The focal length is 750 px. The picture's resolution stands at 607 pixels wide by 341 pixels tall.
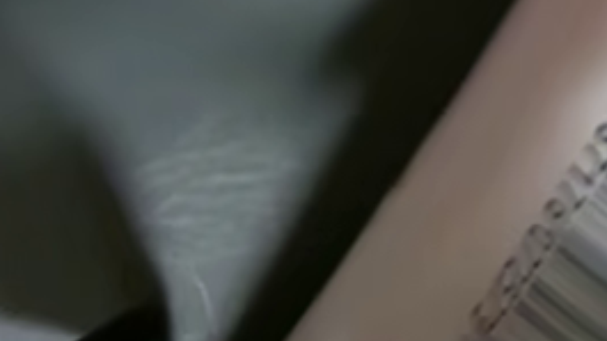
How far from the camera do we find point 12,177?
0.102m

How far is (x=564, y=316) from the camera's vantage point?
0.220 feet

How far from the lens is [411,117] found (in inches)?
3.76

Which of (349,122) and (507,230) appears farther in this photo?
(349,122)

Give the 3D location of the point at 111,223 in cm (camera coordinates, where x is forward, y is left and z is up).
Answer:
(10.5, 2.4, -0.6)

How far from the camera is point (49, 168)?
101 mm

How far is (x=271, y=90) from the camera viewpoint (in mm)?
95

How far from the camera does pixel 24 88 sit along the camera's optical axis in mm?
96

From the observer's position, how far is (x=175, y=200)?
0.338ft

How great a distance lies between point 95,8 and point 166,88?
0.012 m

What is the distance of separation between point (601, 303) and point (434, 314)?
1.6 centimetres

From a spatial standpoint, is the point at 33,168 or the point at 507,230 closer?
the point at 507,230

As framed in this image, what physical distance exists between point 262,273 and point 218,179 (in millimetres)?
16

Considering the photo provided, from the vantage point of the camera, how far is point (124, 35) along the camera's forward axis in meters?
0.092

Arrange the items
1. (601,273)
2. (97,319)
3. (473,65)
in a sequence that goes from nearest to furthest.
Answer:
(601,273), (473,65), (97,319)

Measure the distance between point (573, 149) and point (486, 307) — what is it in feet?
0.057

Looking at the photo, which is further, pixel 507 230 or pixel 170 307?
pixel 170 307

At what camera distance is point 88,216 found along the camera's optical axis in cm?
10.5

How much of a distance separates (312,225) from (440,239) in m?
0.034

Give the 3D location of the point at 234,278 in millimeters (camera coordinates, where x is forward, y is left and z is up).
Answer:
(109, 9, -15)

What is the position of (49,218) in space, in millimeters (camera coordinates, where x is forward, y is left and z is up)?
(105, 31, -6)

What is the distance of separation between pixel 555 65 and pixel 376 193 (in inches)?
1.58

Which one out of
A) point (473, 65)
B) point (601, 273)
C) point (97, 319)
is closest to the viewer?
point (601, 273)
